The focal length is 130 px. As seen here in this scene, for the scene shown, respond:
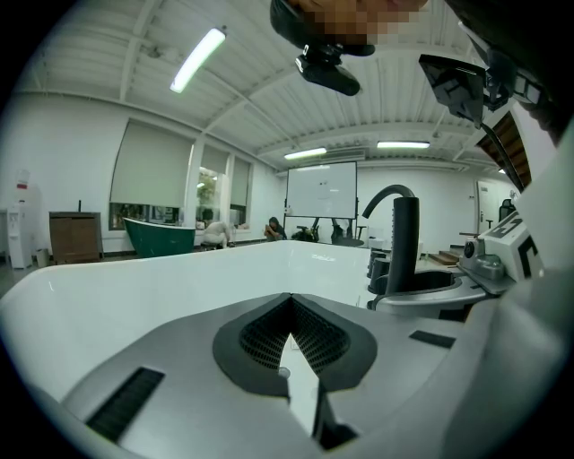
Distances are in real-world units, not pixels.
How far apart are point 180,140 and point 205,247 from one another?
7.857 ft

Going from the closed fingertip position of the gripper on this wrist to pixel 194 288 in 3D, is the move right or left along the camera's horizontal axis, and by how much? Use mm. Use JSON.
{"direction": "left", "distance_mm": 427}

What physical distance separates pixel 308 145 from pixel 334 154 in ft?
2.41

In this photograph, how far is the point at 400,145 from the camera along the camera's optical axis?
2.08 meters

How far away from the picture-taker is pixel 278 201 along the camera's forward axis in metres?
4.95

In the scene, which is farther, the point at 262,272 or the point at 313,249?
the point at 313,249

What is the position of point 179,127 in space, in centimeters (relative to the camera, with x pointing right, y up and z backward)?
(-228.5, 207.2, -196.9)

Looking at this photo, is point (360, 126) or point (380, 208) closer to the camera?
point (360, 126)

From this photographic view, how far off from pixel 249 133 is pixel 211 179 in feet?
4.83

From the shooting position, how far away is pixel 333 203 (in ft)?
6.53

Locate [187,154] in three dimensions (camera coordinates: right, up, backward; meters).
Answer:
(-2.235, 1.593, -2.354)

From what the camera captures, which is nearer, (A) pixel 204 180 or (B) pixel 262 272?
(B) pixel 262 272

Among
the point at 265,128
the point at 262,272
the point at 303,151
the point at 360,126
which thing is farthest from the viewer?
the point at 303,151

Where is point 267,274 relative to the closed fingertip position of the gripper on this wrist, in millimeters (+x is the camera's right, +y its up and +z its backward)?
(-158, -274, -780)

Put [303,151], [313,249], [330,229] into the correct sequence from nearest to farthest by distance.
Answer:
[313,249] < [303,151] < [330,229]

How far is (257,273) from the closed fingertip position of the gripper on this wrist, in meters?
0.78

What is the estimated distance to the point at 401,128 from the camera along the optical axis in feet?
5.93

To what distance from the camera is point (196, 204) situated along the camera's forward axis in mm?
2747

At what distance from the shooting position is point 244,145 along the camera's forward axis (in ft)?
10.55

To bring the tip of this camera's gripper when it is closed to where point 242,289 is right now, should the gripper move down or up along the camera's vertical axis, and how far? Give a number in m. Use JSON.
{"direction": "down", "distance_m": 0.300}

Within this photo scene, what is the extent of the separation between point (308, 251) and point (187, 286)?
82.3 centimetres

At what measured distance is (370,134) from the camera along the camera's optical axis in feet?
7.20

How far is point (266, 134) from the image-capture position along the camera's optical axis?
9.438 ft

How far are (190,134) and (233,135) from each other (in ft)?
3.40

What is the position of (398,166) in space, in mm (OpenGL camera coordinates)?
(2945, 1646, -2901)

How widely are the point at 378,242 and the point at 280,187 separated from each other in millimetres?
3599

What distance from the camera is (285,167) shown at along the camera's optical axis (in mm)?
4571
